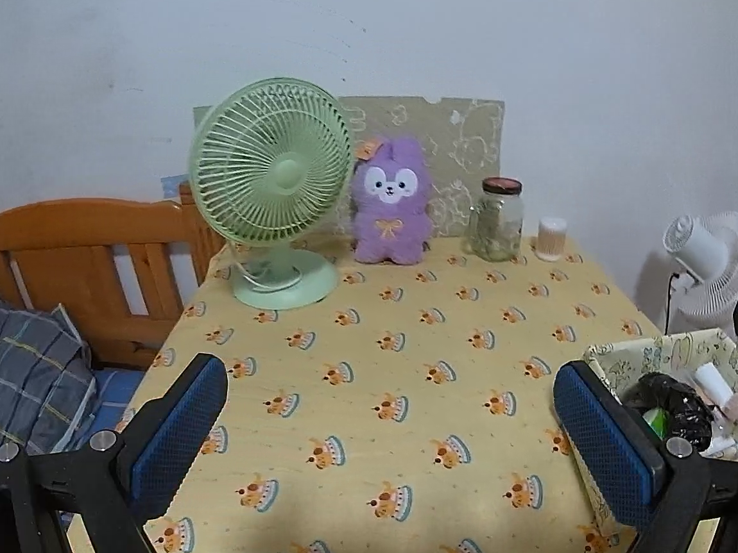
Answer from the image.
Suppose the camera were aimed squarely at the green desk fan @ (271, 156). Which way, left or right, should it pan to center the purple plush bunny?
right
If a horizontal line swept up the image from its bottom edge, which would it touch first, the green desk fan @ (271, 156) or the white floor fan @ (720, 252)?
the white floor fan
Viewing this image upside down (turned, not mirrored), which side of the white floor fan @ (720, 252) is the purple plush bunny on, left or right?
right
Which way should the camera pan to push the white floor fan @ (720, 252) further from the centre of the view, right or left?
left
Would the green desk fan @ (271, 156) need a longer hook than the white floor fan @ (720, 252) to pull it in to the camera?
no
